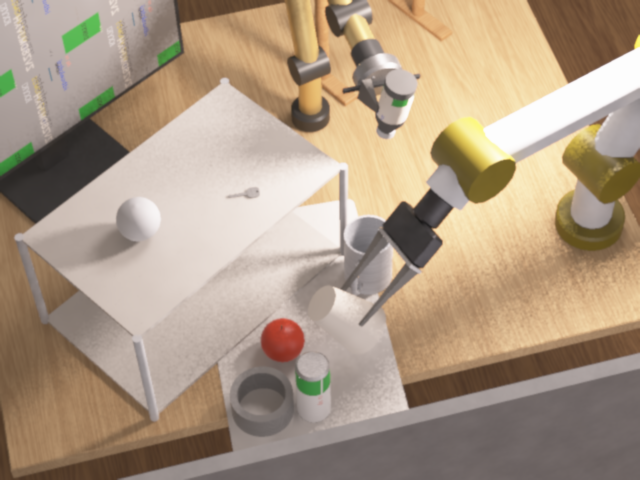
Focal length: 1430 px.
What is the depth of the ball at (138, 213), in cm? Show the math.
Real size ≈ 6.4 cm
Opposite edges: (138, 197), (138, 240)
Size in the image = 240 - 197 = 43 px
Distance from the camera = focal length · real size / size in the image = 1430 · 6.4 / 43 = 212.8 cm
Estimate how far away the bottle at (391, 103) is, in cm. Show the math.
Real size ≈ 4.6 cm
Opposite edges: (379, 99), (408, 109)
Size in the image = √((408 - 379)² + (109 - 99)²) = 31 px
Distance from the camera = focal length · real size / size in the image = 1430 · 4.6 / 31 = 212.2 cm
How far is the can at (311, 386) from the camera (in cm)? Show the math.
Real size ≈ 5.2 cm
Opposite edges: (296, 387), (330, 386)
Size in the image = √((330 - 296)² + (387 - 386)²) = 34 px
Distance from the camera = focal length · real size / size in the image = 1430 · 5.2 / 34 = 218.7 cm
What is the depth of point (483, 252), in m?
2.44
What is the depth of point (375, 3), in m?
2.80
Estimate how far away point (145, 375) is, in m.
2.14
